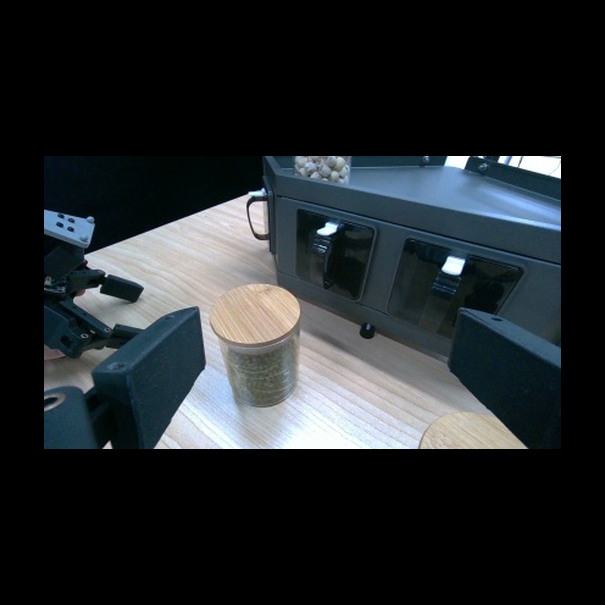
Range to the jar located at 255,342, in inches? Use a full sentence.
The camera's distance to the jar located at 255,342 comes out to 6.9 inches.

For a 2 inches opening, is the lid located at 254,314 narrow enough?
no

